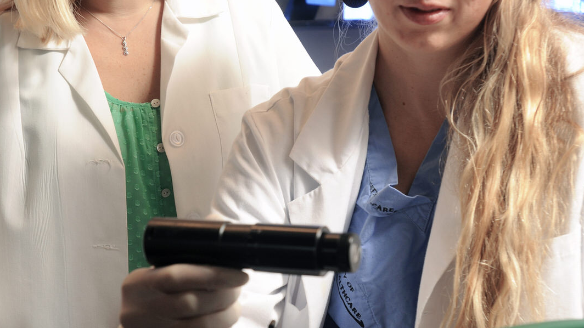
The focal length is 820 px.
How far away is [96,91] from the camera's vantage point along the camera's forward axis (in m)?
1.54

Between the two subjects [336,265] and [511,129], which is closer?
[336,265]

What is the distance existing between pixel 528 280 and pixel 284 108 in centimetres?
49

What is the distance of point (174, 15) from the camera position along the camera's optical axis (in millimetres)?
1632

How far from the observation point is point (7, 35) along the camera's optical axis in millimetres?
1563

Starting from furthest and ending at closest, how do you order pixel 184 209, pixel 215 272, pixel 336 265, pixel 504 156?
pixel 184 209 > pixel 504 156 > pixel 215 272 > pixel 336 265

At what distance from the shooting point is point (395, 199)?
4.20ft

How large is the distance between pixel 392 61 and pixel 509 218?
1.18 feet

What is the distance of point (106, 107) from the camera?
155 centimetres

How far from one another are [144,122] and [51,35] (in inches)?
9.8

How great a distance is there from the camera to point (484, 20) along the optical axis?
4.17 feet

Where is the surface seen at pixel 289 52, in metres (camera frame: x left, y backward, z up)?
(0.01, -1.73, 0.24)

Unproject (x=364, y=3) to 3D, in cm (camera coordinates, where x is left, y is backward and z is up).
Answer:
(-13, -144, 28)

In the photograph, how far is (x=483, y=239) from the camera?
114cm

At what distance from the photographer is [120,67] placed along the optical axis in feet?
5.36

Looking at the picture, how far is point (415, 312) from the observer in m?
1.23

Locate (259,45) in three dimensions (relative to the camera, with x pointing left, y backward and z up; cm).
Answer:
(7, -169, 25)

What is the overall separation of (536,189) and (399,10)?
31 cm

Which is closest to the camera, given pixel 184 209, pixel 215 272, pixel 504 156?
pixel 215 272

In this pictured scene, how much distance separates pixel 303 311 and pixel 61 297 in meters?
0.53

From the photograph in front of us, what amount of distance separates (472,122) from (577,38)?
0.77 ft

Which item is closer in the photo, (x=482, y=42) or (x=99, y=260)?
(x=482, y=42)
